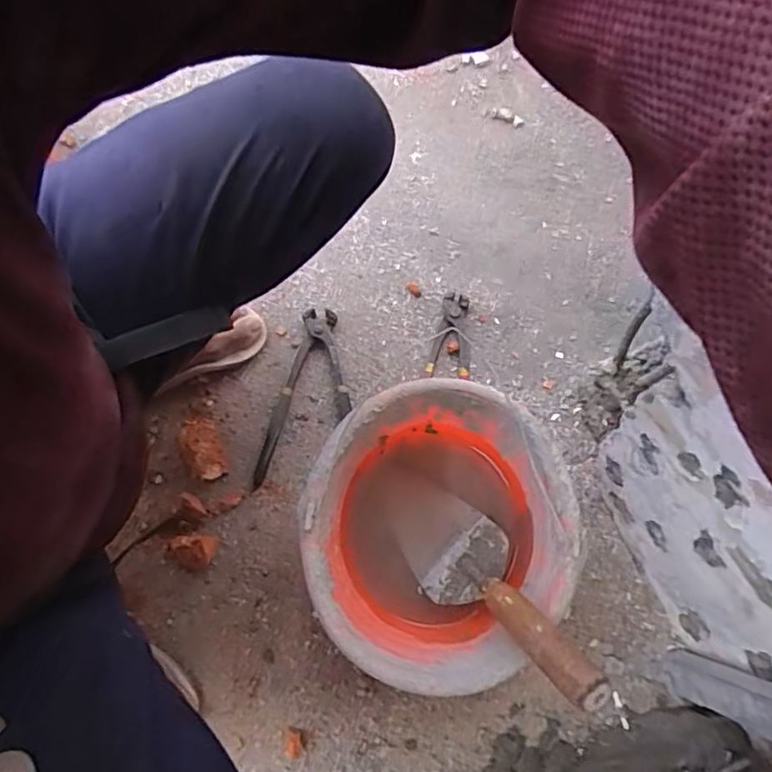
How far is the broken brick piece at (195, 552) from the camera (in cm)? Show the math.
Edge pixels: (166, 551), (217, 551)
Physical size across the line of sight ≈ 5.5 cm
Apparent size = 217 - 166 = 51 px
Focal length ≈ 590 px
Depth = focal length * physical size / apparent size = 590 * 5.5 / 51 = 63.6 cm
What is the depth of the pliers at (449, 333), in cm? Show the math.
Edge pixels: (463, 294), (458, 377)
Physical size across the line of sight ≈ 10.1 cm
Apparent size = sqrt((463 - 458)^2 + (377 - 294)^2) = 83 px
Depth = focal length * physical size / apparent size = 590 * 10.1 / 83 = 71.8 cm
